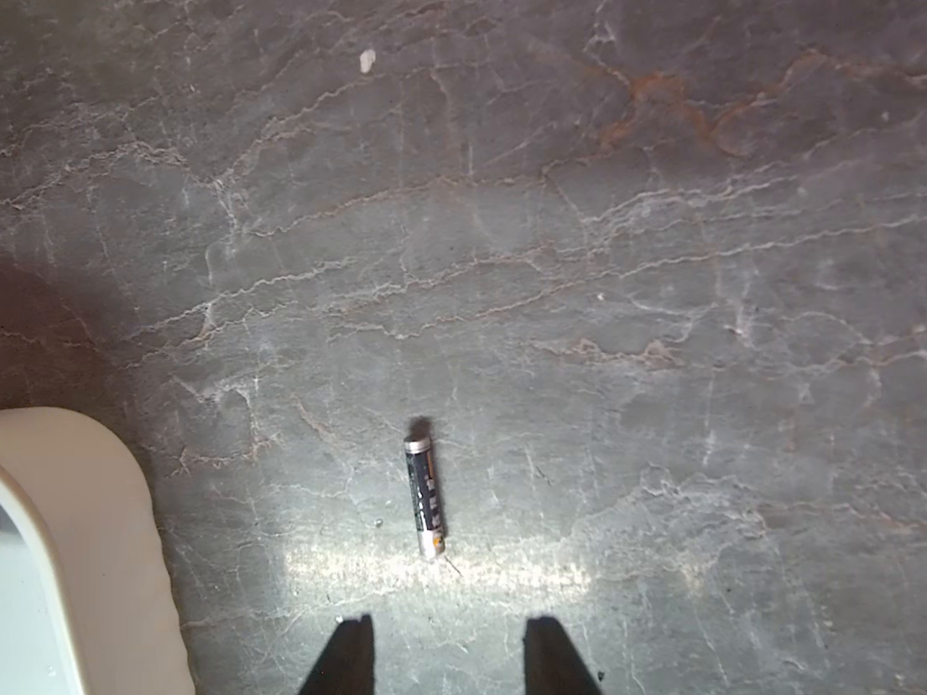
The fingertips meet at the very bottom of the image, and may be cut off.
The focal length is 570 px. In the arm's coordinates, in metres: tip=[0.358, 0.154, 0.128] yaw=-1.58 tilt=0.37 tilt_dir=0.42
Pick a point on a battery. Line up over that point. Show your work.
Battery: pixel (419, 445)
Where the gripper would land: (493, 437)
Gap right in the image ~ -0.026 m
Gap up in the image ~ -0.002 m
Image right, in the arm's axes = (cos(yaw), sin(yaw)) = (cos(-1.58), sin(-1.58)) = (-0.009, -1.000)
Image up, in the arm's axes = (-sin(yaw), cos(yaw)) = (1.000, -0.009)
Move = gap right * image right + gap up * image up = -0.026 * (-0.009, -1.000) + (-0.002) * (1.000, -0.009) = (-0.002, 0.026) m
Target = tip + move = (0.358, 0.154) + (-0.002, 0.026) = (0.356, 0.180) m
Length of the move = sqrt((-0.002)**2 + 0.026**2) = 0.026 m
Lined up before the move (within 0.02 m)? 0.026 >= 0.02, so no
